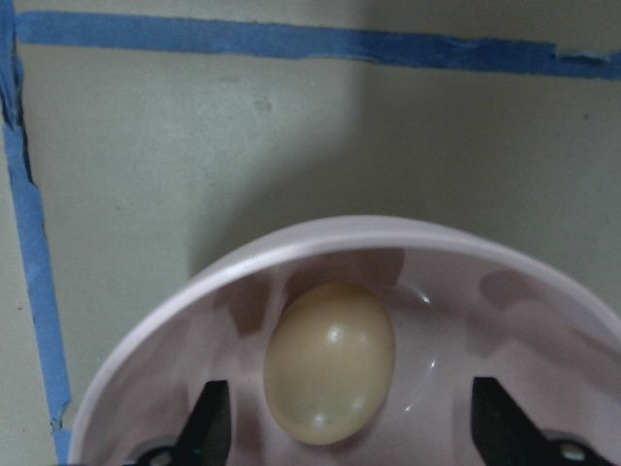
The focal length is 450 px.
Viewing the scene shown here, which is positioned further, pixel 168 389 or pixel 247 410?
pixel 247 410

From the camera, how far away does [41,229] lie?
160 millimetres

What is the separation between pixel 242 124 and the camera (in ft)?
0.49

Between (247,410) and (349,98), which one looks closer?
(349,98)

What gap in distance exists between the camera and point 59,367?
0.18 meters

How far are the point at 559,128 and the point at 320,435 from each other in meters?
0.13

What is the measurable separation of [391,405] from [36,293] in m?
0.14

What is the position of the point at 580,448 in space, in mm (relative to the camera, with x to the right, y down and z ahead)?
(61, 50, 103)

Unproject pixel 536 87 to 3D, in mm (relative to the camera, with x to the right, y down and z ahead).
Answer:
(73, -48, 148)

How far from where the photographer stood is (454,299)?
0.16 m

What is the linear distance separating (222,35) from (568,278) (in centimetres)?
15.1

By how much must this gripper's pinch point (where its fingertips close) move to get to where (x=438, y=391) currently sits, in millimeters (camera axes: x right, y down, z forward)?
(36, 3, 13)

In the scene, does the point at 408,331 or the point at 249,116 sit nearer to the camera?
the point at 249,116

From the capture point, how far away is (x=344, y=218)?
0.513ft

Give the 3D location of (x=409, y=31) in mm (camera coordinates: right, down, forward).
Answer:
(30, -63, 141)

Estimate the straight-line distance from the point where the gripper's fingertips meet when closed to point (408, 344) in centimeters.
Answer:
3.1

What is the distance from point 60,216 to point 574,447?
0.555 ft

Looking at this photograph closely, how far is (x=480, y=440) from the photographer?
5.54 inches

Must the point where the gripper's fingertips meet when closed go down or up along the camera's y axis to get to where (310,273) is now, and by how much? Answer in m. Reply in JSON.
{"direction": "up", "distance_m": 0.044}

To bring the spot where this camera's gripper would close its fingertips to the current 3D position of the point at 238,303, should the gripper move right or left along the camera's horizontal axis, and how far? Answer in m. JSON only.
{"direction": "left", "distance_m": 0.039}

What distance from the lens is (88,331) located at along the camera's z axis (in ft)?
0.57

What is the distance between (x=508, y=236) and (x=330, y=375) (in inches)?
3.29

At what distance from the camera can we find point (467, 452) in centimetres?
16.9

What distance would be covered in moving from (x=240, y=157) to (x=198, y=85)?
0.086 ft

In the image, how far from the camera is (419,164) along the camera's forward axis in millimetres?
156
